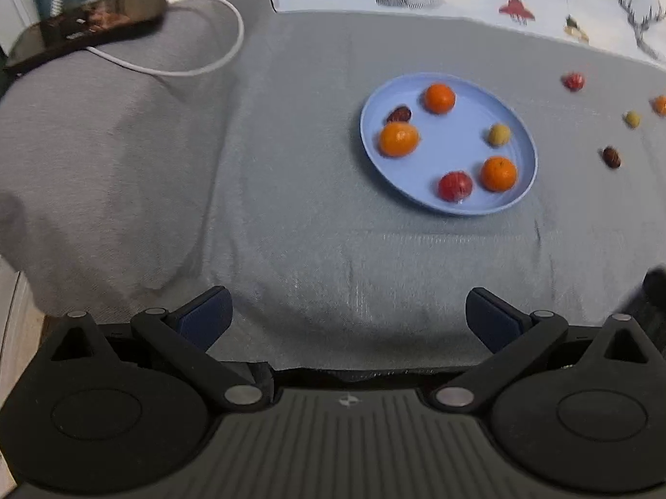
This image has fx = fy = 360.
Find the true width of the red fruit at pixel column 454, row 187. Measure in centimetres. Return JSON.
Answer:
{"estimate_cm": 3.5}
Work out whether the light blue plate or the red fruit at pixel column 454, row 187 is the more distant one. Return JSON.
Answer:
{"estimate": "light blue plate"}
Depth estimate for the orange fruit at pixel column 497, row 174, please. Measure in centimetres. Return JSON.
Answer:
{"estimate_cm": 34.5}
